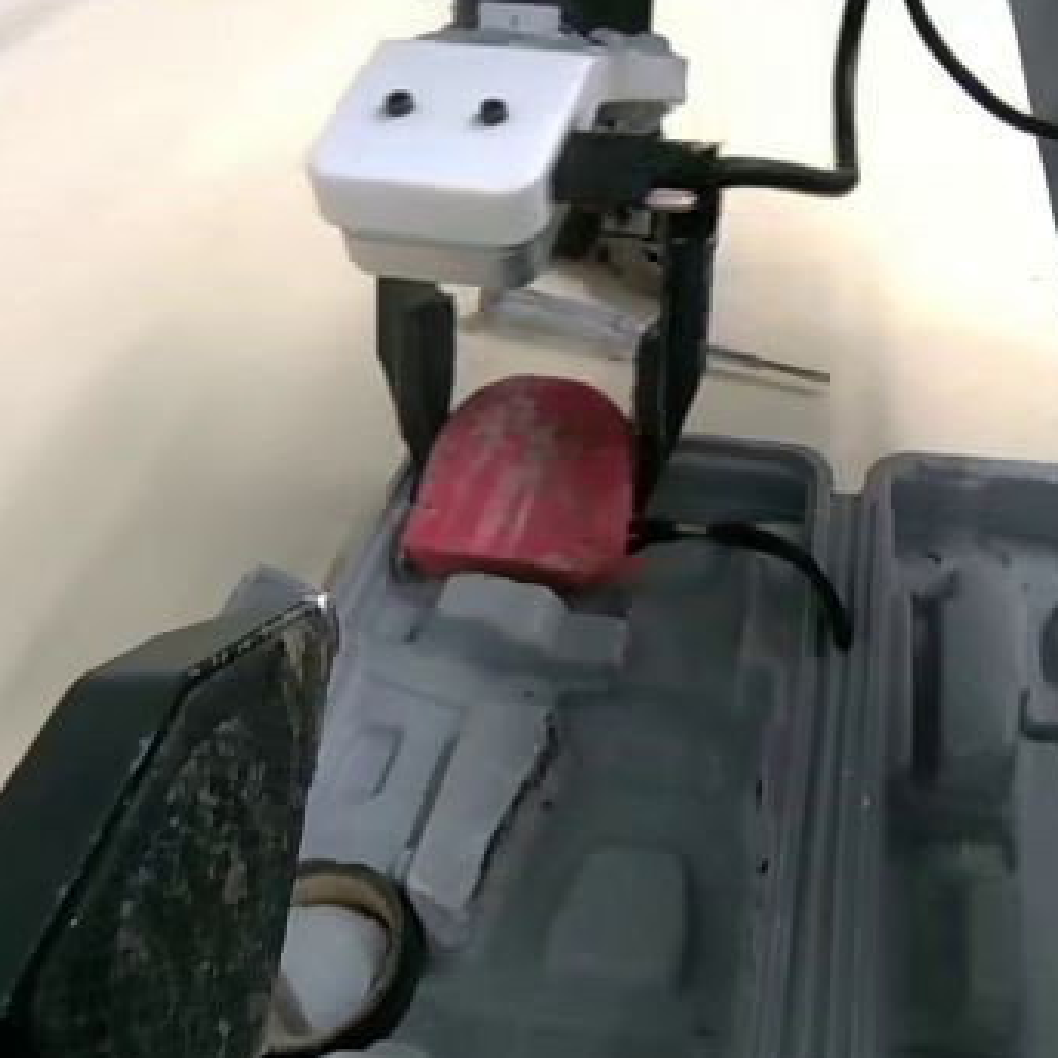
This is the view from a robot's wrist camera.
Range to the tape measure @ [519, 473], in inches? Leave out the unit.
12.5
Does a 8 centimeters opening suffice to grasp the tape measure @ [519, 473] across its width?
yes
